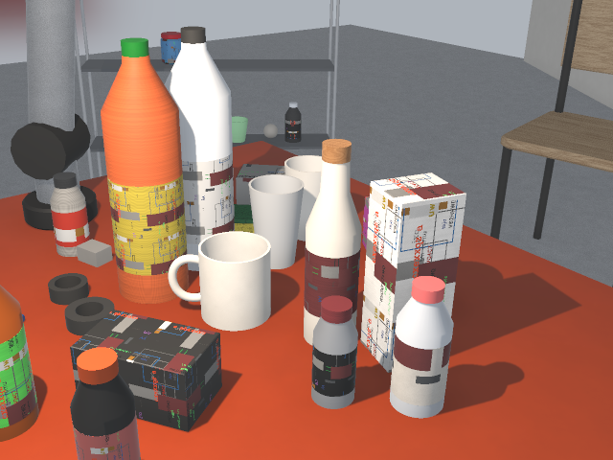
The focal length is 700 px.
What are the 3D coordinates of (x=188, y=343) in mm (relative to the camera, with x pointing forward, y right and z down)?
(675, -114, 109)

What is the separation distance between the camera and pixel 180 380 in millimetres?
636

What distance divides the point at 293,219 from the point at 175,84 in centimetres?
22.8

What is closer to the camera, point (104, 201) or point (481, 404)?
point (481, 404)

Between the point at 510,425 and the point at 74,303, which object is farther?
the point at 74,303

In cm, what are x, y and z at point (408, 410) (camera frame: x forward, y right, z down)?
(68.4, 9.9, 17.5)

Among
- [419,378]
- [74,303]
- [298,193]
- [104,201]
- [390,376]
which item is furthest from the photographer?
[104,201]

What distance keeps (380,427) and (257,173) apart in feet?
1.760

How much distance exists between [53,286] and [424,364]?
47.4 cm

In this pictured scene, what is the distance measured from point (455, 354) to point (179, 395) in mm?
315

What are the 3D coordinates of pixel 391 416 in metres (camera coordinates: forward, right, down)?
(0.686, 0.083, 0.182)

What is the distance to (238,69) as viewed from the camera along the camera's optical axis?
235.6 cm

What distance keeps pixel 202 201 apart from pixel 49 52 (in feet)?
0.998

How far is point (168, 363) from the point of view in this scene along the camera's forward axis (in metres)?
0.646

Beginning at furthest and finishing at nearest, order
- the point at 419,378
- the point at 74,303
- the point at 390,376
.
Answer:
the point at 74,303, the point at 390,376, the point at 419,378

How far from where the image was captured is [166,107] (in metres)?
0.789

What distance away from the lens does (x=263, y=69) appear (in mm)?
2364

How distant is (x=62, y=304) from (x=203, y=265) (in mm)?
198

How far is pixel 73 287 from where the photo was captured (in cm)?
89.6

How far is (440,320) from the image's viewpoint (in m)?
0.648

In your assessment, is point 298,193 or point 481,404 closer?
point 481,404

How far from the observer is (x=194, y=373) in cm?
65.2

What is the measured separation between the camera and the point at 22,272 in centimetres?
93.4
